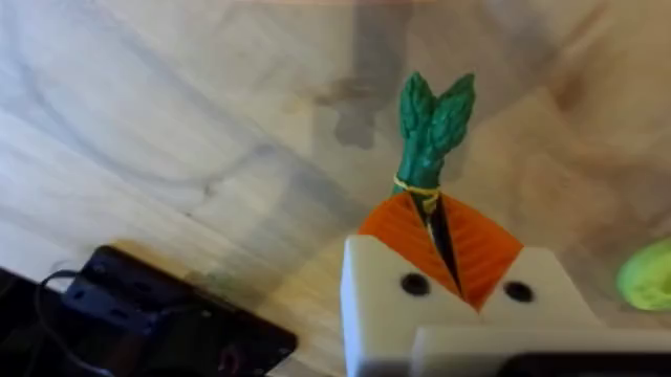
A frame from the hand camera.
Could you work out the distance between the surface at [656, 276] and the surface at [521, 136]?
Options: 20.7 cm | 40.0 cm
20.7 cm
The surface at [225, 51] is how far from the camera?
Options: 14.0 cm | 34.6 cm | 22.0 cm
22.0 cm
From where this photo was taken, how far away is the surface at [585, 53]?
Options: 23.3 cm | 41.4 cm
23.3 cm
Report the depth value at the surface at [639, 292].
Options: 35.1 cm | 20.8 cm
35.1 cm
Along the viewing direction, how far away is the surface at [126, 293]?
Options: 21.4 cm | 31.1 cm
31.1 cm
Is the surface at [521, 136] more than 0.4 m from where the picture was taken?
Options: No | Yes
No
